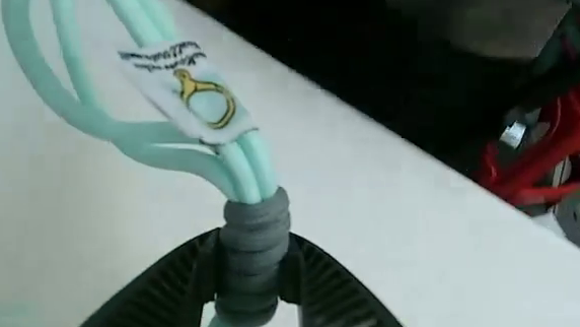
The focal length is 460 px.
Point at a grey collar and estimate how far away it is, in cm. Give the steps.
Location: (254, 217)
Edge pixels: (222, 255), (282, 258)
Span in pixels = sqrt((282 - 222)^2 + (258 - 255)^2) = 60 px
True span: about 1.7 cm
Depth = focal length * true span / span in pixels = 460 * 1.7 / 60 = 13.0 cm
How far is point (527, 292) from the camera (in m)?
0.423
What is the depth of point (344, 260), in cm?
39.3
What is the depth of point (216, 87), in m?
0.116
